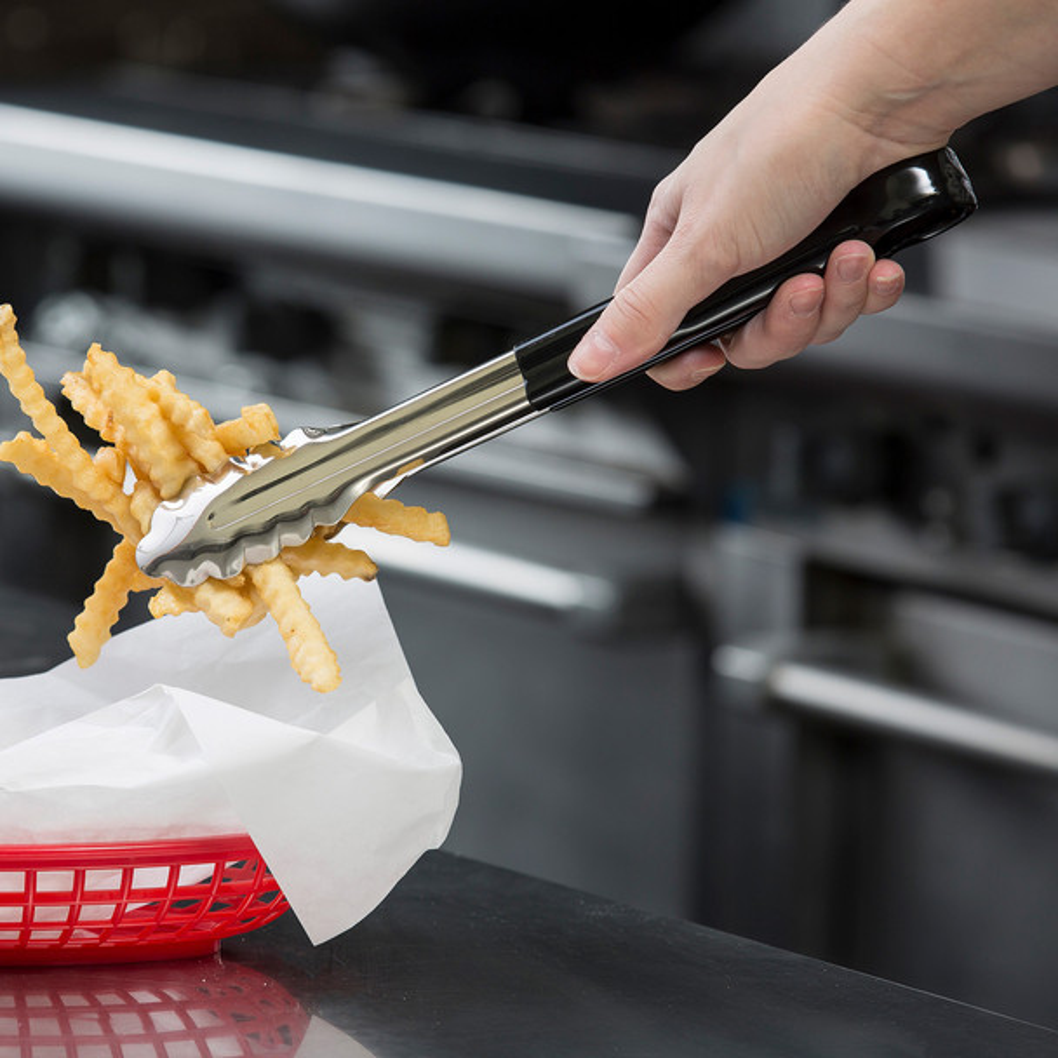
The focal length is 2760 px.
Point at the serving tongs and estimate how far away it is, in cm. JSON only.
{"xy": [498, 399], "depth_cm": 89.8}
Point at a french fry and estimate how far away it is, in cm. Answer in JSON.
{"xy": [140, 425], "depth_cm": 86.5}
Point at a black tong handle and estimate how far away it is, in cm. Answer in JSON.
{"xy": [858, 214], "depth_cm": 96.1}
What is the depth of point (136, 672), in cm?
95.9
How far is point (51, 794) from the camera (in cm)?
86.1
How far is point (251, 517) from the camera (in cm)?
89.3
